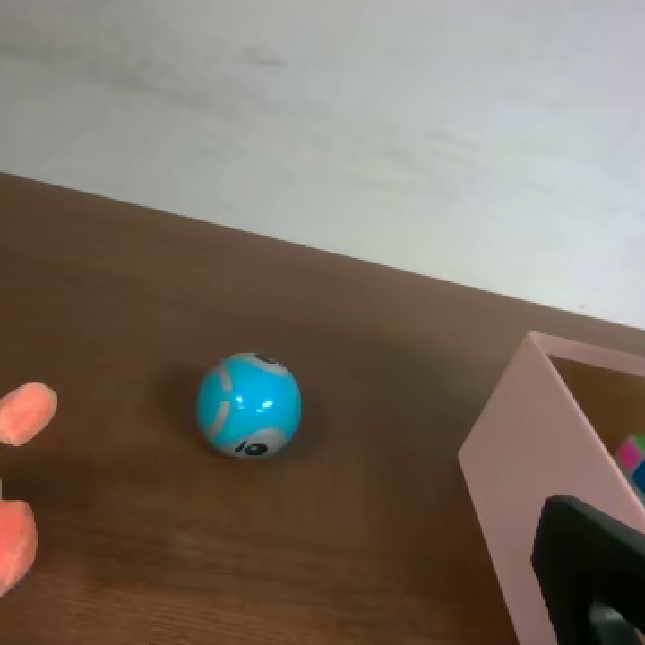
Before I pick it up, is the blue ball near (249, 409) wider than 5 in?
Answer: nope
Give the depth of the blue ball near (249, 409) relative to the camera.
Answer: 12.2 in
